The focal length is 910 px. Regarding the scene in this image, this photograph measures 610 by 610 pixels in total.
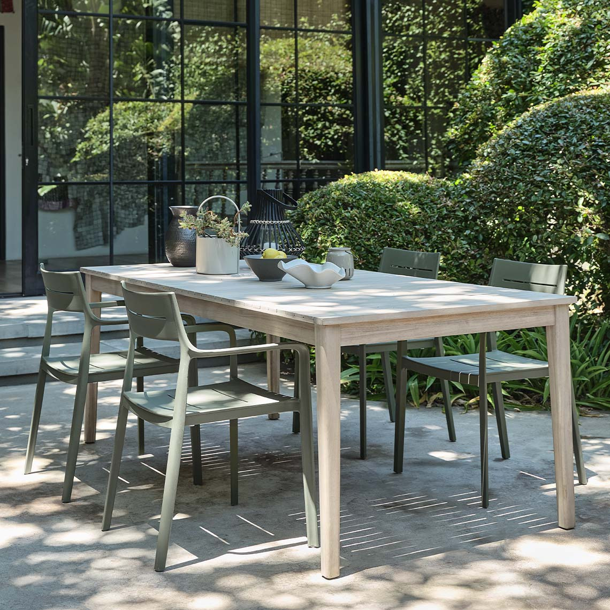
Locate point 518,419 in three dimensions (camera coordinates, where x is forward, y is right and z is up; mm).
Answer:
(4656, 1094, -587)

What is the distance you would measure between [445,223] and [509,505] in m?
2.60

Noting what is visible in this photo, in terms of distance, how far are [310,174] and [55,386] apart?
3.09 metres

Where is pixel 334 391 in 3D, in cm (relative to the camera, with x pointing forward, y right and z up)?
(275, 9, -26)

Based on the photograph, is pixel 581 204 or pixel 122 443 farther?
pixel 581 204

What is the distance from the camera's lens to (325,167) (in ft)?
25.1

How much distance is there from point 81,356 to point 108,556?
3.17ft

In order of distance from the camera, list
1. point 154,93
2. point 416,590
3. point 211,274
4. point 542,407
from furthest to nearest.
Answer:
point 154,93 > point 542,407 > point 211,274 > point 416,590

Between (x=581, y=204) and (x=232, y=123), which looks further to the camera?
(x=232, y=123)

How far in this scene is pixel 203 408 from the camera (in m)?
3.02

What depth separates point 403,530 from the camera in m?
3.15

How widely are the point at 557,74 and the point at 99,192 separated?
350 cm

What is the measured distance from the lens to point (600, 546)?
2.99 metres

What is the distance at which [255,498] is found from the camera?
3477mm

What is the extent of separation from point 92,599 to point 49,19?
16.7 ft

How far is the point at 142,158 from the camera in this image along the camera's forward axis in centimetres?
699

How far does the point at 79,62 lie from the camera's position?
674 centimetres

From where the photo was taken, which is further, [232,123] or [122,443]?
[232,123]

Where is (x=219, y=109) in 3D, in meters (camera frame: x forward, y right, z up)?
(7.27, -0.69, 1.56)

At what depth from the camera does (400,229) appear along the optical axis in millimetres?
5617

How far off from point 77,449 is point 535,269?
6.48 ft

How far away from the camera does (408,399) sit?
5059 mm

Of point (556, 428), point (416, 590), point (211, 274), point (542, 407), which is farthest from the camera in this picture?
point (542, 407)
